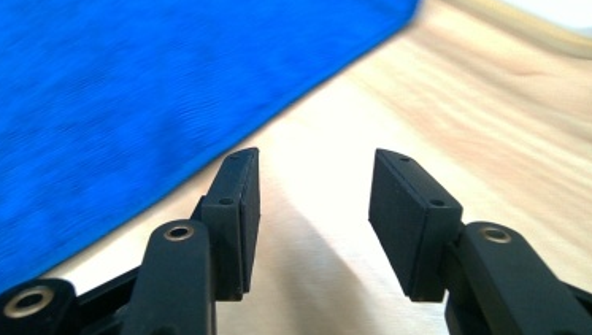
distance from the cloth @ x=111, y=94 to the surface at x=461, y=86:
18.8 cm
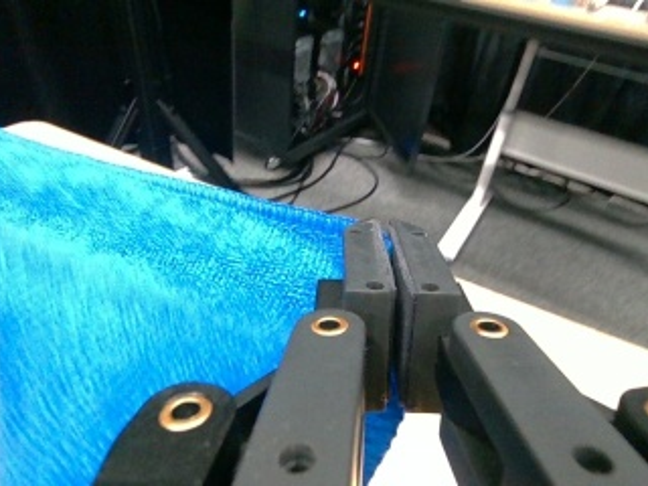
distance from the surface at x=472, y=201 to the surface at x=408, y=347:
154.7 cm
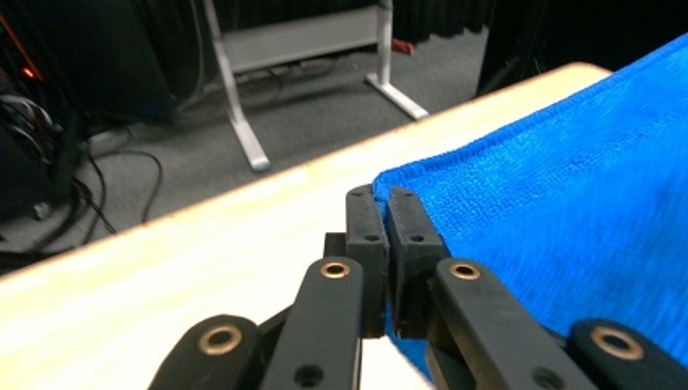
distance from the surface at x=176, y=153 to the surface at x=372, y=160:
128.9 cm
